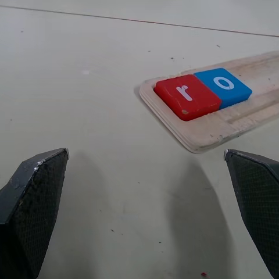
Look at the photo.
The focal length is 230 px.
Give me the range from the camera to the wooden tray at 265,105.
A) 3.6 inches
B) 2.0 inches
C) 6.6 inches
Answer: C) 6.6 inches
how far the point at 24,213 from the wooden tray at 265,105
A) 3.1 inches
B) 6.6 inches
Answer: B) 6.6 inches
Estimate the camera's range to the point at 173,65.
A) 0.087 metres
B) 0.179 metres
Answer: B) 0.179 metres
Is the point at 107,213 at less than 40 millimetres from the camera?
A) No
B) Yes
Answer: A) No
